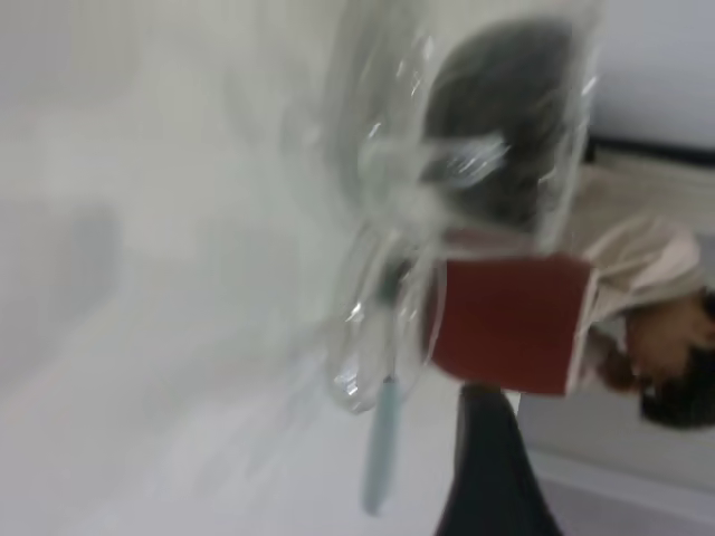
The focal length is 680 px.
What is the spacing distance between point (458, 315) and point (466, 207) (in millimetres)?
157

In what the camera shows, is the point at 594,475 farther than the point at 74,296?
Yes

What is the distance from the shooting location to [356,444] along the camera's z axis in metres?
0.35

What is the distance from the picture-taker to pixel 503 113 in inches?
8.61

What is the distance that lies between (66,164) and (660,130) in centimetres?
98.0

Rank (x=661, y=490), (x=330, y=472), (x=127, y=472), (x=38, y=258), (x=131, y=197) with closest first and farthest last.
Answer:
(x=38, y=258)
(x=131, y=197)
(x=127, y=472)
(x=330, y=472)
(x=661, y=490)

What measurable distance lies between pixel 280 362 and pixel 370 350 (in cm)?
8.9

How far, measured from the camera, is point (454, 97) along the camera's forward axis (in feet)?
0.76

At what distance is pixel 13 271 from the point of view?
14.1 centimetres

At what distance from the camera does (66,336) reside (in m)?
0.16

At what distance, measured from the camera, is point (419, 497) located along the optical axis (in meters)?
0.50

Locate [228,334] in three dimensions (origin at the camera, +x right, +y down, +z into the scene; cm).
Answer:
(-4.4, 1.9, 21.8)

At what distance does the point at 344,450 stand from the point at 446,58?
0.19 m

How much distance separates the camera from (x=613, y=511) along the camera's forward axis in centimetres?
166.0

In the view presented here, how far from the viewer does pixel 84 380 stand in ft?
0.55

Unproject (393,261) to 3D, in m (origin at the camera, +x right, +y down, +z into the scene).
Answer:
(0.014, -0.007, 0.341)

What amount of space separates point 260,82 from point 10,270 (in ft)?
0.31

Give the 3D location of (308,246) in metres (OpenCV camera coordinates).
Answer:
(-0.021, -0.011, 0.255)

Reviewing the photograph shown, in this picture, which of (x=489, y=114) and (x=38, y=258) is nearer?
(x=38, y=258)

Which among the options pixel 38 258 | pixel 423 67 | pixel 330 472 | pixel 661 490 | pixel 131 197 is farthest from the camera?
pixel 661 490

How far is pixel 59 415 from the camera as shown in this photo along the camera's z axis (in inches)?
6.39

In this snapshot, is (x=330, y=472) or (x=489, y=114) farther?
(x=330, y=472)

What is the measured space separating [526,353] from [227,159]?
0.23 metres
